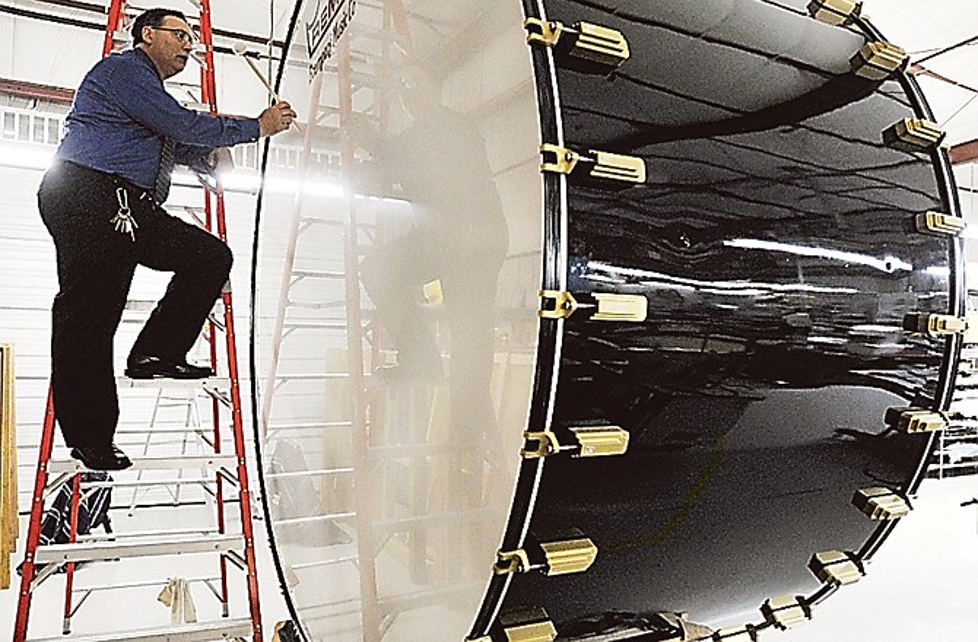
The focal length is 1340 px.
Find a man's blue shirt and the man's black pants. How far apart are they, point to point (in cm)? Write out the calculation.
Man's blue shirt: at (139, 121), depth ≈ 457.2 cm
Man's black pants: at (108, 291), depth ≈ 466.8 cm
Offset in the image plane ≈ 58.9 cm
Depth offset = 466.8 - 457.2 = 9.6 cm
Distance = √(offset in the image plane² + depth offset²) = √(58.9² + 9.6²) = 59.7 cm
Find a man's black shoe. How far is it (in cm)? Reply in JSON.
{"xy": [164, 369], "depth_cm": 499.3}
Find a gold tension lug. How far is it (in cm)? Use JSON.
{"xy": [580, 41], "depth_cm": 323.2}
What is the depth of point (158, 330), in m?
4.982
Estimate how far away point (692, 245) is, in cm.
332.1
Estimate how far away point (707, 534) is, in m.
3.516
